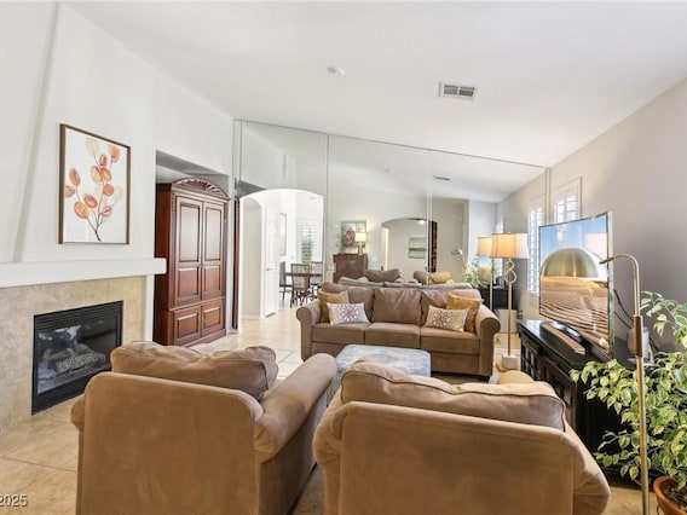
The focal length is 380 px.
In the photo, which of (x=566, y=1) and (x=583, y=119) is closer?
(x=566, y=1)

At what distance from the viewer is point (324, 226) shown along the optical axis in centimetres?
597

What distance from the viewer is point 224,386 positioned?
1589 millimetres

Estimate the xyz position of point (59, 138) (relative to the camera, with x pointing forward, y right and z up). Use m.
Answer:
(3.04, -2.28, 0.96)

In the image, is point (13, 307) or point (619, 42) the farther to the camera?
point (13, 307)

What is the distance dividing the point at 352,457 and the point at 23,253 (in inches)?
114

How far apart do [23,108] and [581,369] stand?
14.0ft

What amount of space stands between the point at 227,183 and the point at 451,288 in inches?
144

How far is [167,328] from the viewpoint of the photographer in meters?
4.55

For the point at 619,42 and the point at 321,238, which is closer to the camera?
the point at 619,42

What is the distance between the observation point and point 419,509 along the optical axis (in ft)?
4.21

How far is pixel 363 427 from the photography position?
1.31m

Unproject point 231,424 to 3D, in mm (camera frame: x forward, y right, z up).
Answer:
(1468, -434, -651)

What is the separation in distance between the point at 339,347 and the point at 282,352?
105 cm

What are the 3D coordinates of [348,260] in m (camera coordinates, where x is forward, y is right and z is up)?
(5.83, 0.09, -0.05)

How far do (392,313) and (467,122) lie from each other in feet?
7.66

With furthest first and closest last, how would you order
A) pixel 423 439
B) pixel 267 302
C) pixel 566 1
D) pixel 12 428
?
1. pixel 267 302
2. pixel 12 428
3. pixel 566 1
4. pixel 423 439

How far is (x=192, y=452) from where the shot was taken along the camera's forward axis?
152 cm

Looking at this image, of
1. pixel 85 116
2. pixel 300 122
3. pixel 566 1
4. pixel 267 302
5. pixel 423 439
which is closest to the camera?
pixel 423 439

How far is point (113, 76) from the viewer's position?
11.7ft

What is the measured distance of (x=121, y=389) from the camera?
5.21 feet

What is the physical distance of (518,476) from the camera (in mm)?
1194

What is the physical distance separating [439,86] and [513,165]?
2538 millimetres
